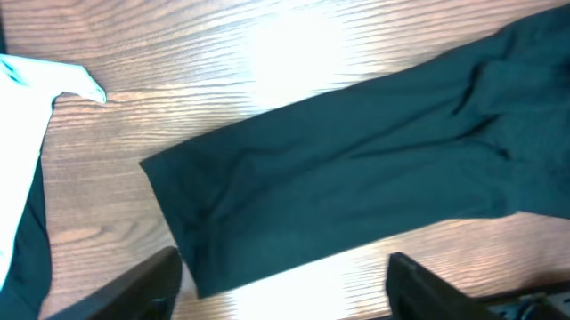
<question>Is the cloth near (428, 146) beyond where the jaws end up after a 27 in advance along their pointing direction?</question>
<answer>nope</answer>
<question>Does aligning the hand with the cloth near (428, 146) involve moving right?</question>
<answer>yep</answer>
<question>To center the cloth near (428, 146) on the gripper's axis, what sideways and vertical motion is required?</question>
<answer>right by 7.8 in, down by 3.3 in</answer>
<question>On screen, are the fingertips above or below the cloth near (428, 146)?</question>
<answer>below</answer>
